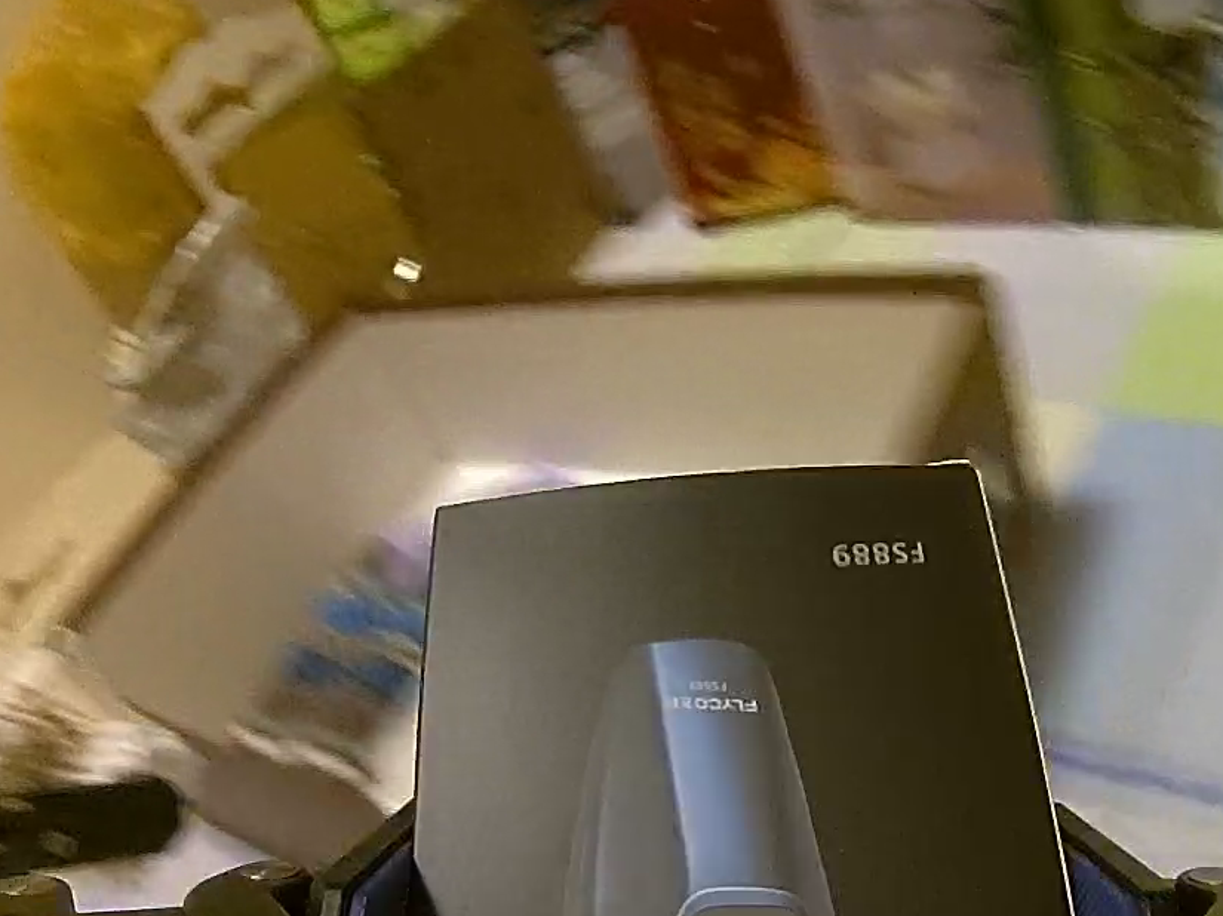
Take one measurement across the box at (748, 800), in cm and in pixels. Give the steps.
Actual size ≈ 7.6 cm
Opposite edges: (416, 790), (1053, 810)
Size in pixels = sqrt((1053 - 416)^2 + (810 - 790)^2) = 637 px
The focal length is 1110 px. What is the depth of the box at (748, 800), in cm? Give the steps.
Depth = focal length * actual size / size in pixels = 1110 * 7.6 / 637 = 13.2 cm
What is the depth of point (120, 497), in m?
1.427
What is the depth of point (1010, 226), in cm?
59.3
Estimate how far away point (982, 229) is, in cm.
60.0
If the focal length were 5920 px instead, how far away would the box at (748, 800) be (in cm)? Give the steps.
Depth = focal length * actual size / size in pixels = 5920 * 7.6 / 637 = 70.6 cm
